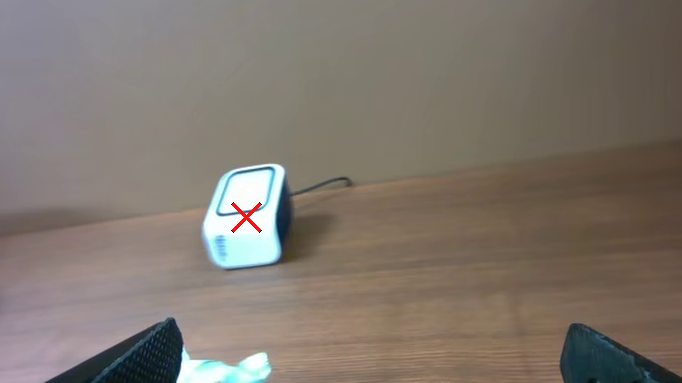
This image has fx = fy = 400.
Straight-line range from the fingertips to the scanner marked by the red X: 15.7 in.
